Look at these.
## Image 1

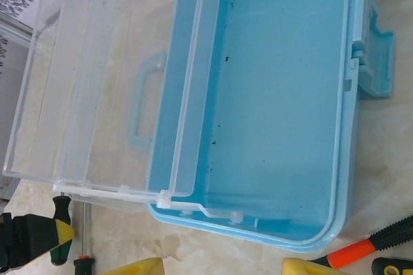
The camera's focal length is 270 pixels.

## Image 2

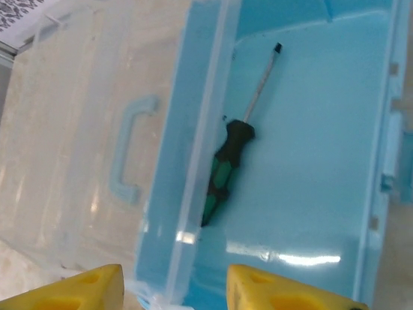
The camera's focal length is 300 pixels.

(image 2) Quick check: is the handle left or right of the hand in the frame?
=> left
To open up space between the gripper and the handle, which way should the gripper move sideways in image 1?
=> left
